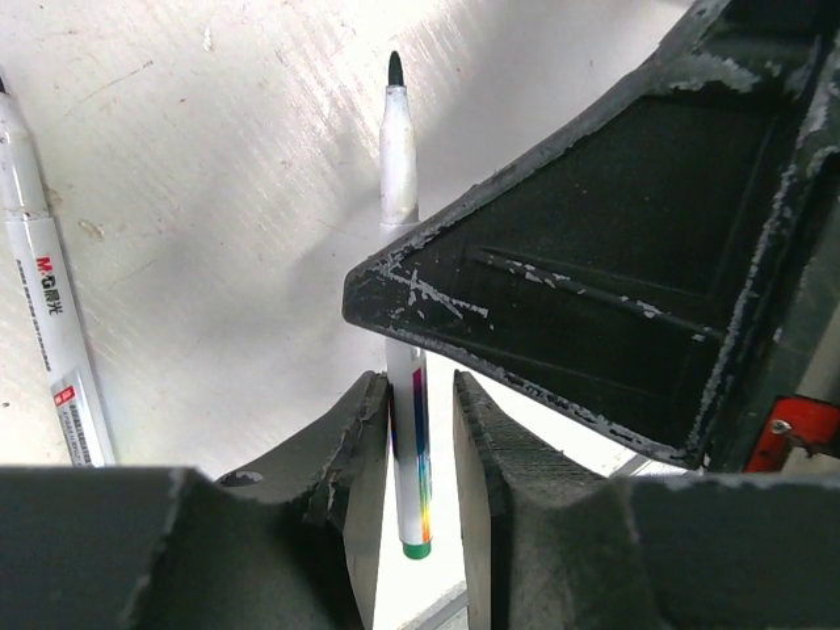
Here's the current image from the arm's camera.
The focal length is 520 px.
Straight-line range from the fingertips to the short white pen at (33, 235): 106mm.
